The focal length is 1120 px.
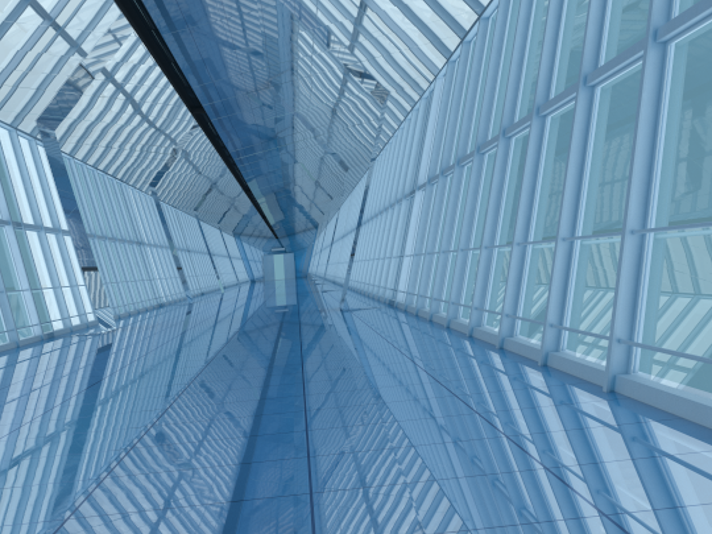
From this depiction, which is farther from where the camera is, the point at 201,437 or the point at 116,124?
the point at 116,124

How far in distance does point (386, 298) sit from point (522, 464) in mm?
18677

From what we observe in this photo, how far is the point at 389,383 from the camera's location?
9.43 meters

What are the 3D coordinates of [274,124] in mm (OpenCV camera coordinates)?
(-1710, -2873, 23923)

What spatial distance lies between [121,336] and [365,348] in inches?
368

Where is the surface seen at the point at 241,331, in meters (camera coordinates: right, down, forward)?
(-1.84, 0.95, 19.50)

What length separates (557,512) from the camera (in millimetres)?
4503

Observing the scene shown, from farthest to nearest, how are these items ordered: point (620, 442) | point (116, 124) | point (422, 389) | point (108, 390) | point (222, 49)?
point (116, 124) > point (222, 49) > point (108, 390) > point (422, 389) > point (620, 442)

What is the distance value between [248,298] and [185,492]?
1472 inches

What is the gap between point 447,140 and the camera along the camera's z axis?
776 inches

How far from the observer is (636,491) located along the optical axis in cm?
472

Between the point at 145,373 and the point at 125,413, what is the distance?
359 centimetres

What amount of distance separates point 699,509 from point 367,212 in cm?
1992

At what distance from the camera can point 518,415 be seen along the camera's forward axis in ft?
22.9

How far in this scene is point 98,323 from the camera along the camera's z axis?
2389 centimetres

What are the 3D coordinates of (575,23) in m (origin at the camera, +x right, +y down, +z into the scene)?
(5.26, -5.57, 26.41)

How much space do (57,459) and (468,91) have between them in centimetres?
1179

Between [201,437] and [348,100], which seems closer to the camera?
[201,437]

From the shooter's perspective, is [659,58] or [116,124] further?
[116,124]

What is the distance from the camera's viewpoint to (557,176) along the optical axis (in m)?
22.8

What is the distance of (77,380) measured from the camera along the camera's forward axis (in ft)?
41.1

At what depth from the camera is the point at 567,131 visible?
932 inches

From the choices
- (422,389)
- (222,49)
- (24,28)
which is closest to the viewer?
(422,389)
